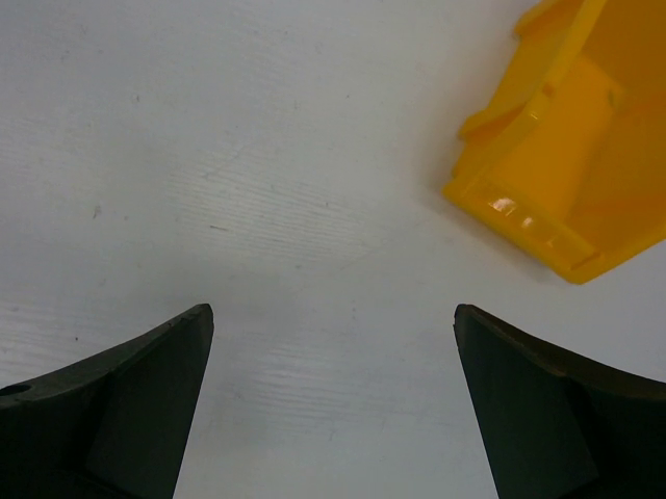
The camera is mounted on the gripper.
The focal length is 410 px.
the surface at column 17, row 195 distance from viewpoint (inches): 8.0
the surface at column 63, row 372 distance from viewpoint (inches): 3.4
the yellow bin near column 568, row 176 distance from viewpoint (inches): 11.8
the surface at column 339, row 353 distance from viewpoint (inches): 9.8
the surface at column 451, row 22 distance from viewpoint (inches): 10.4
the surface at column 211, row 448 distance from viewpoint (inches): 9.0
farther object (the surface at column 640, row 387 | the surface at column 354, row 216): surface at column 354, row 216
